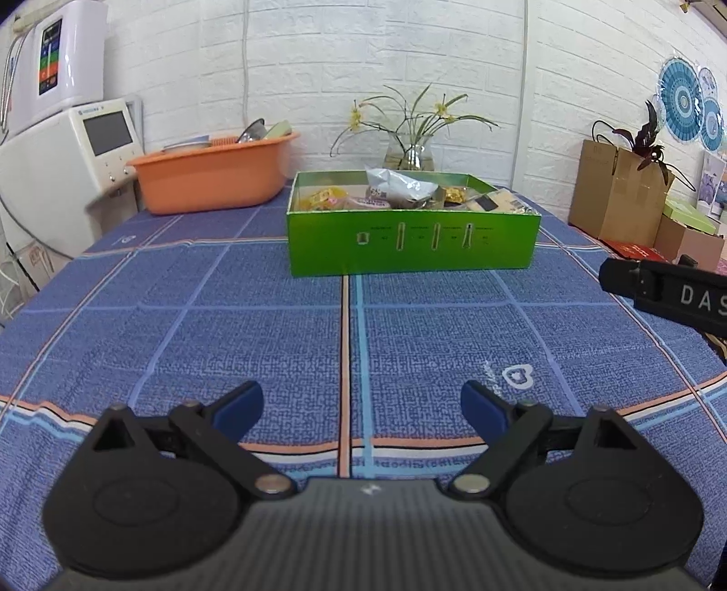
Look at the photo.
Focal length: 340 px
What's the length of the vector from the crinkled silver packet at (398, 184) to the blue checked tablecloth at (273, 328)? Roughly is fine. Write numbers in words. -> Twenty centimetres.
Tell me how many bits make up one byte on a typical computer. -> Eight bits
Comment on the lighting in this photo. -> The scene is brightly and evenly lit.
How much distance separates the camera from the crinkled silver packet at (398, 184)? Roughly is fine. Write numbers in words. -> Thirty-five centimetres.
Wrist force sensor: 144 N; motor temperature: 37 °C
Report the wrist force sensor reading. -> 144 N
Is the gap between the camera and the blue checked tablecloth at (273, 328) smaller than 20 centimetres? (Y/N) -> N.
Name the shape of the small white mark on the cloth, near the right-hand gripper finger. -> A heart
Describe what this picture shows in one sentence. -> A gripper reaches over a table covered in a blue cloth with striped lines, with a green box of packets, an orange tub and a vase of flowers towards the back.
